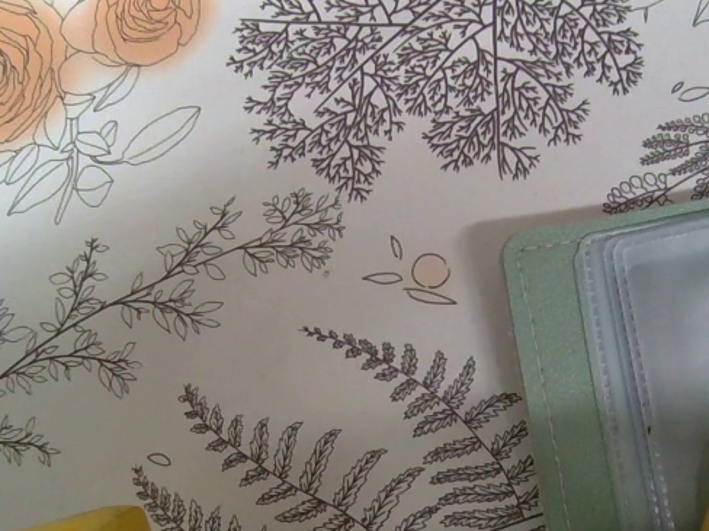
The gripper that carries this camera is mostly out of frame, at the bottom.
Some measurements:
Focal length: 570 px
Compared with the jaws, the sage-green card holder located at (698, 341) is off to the right.
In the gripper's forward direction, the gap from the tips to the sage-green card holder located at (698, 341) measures 1.9 cm.
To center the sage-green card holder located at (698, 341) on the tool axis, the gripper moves 4.7 cm to the right and 2.5 cm up.
